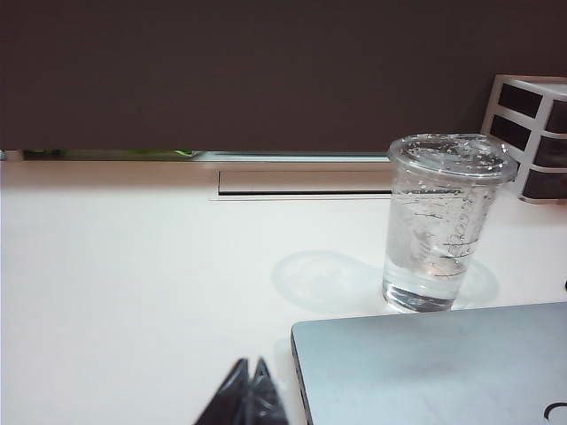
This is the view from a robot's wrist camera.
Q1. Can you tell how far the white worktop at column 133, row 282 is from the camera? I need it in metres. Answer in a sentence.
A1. The depth of the white worktop at column 133, row 282 is 0.389 m.

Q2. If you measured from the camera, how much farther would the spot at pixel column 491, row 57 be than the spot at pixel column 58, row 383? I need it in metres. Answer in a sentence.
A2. Relative to the spot at pixel column 58, row 383, the spot at pixel column 491, row 57 is further back by 0.350 m.

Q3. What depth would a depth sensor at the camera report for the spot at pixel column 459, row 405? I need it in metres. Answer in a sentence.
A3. The picture puts the spot at pixel column 459, row 405 at a depth of 0.259 m.

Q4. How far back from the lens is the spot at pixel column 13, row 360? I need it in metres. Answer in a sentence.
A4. Looking through the camera, the spot at pixel column 13, row 360 is about 0.298 m away.

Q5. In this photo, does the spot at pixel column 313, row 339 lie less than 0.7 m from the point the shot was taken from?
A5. Yes

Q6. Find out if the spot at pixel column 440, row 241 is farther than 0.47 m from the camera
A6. No

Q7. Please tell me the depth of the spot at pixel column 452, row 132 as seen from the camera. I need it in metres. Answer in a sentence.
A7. The picture puts the spot at pixel column 452, row 132 at a depth of 0.689 m.

